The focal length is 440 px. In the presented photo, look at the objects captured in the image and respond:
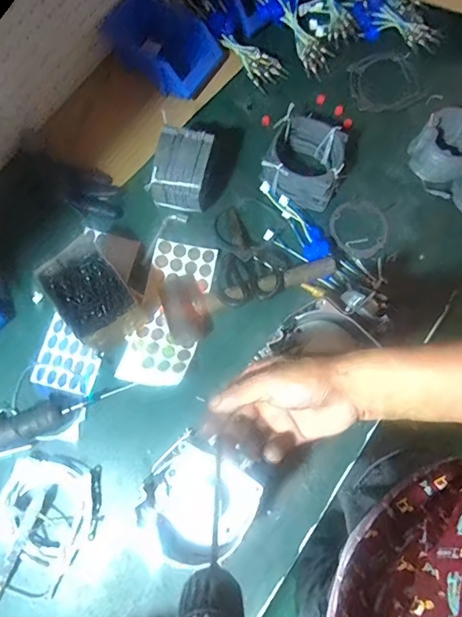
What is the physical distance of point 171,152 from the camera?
0.66m

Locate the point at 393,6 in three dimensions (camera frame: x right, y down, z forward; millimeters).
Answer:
(301, -560, 816)

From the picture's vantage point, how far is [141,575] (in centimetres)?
62.5

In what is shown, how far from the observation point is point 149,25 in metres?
0.78

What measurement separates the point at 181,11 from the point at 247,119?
21.3cm

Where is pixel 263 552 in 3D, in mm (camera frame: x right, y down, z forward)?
(47, 351, 627)

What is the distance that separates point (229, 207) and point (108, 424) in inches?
16.00

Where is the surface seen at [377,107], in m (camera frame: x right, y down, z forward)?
(0.274, -0.375, 0.820)

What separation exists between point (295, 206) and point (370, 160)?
161 millimetres

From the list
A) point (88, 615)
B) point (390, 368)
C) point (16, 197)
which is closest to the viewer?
point (390, 368)

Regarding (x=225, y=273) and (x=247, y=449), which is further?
(x=225, y=273)

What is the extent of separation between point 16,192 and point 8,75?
0.18 metres

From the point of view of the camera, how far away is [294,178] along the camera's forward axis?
2.351 feet

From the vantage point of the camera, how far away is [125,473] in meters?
0.66

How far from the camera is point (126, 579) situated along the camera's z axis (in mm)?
624

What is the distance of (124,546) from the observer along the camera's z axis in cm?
63.4

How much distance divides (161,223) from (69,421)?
1.141 feet

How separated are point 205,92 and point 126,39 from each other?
0.541ft

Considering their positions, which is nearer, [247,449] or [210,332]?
[247,449]

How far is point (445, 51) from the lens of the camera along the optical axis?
2.692ft

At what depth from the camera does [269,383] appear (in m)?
0.37

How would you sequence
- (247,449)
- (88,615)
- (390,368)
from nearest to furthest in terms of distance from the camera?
(390,368) → (247,449) → (88,615)

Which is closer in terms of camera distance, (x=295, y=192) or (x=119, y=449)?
(x=119, y=449)
